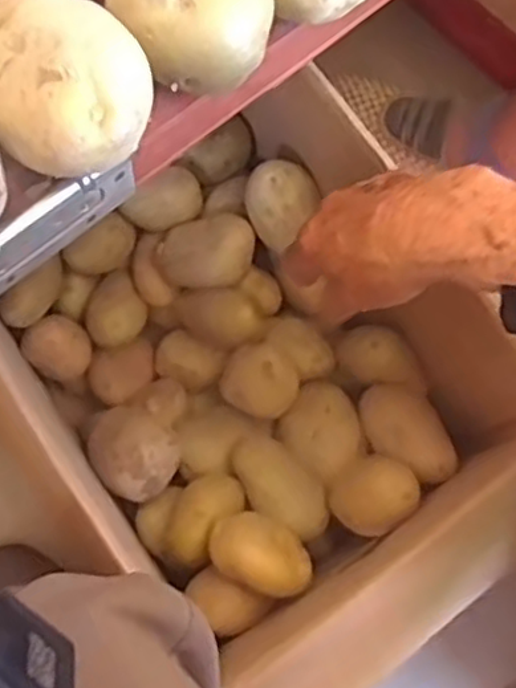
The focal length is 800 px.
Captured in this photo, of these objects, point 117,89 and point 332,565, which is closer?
point 117,89

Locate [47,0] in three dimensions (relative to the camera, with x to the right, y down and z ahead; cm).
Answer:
(-7.9, -12.9, 28.9)

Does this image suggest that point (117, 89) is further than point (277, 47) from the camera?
No

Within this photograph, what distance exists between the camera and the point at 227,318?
60.8 cm

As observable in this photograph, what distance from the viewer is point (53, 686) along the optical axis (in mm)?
176

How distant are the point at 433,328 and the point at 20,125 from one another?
39.1cm

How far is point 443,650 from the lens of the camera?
2.339ft

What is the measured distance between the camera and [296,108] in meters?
0.570

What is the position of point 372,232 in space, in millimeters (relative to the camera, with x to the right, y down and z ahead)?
(54, -54, 390)

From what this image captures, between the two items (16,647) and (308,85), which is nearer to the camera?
(16,647)

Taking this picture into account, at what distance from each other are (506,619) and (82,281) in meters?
0.454

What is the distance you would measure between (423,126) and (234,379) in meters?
0.325

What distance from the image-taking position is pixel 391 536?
537 mm

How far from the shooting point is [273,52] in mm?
383

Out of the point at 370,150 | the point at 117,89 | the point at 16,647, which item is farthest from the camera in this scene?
the point at 370,150

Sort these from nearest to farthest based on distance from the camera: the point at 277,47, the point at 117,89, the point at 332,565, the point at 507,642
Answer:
the point at 117,89, the point at 277,47, the point at 332,565, the point at 507,642

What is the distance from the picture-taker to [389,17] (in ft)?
2.806

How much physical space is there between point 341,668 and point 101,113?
36.9cm

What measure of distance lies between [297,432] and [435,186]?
26.3cm

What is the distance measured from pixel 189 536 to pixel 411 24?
0.602 meters

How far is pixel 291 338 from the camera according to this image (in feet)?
1.993

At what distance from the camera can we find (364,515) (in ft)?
1.773

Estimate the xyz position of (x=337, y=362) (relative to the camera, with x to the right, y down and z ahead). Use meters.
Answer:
(0.061, 0.014, 0.636)
